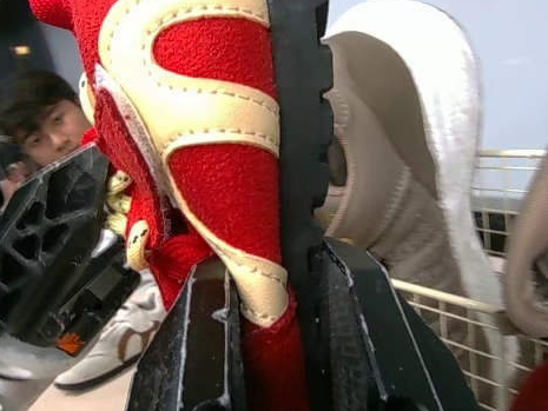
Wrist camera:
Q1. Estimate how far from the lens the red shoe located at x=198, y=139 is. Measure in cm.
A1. Around 7.8cm.

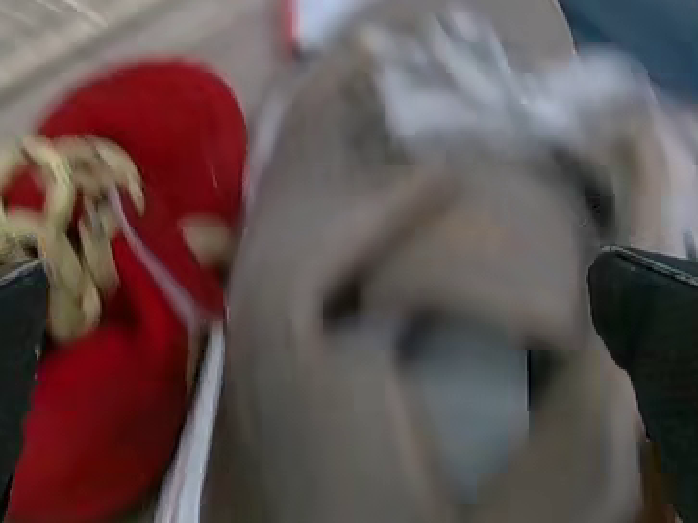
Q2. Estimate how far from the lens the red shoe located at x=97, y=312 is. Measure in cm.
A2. Around 16.5cm.

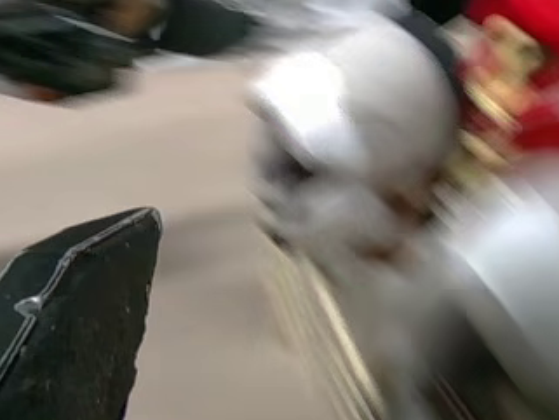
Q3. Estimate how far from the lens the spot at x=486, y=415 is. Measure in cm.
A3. Around 11.7cm.

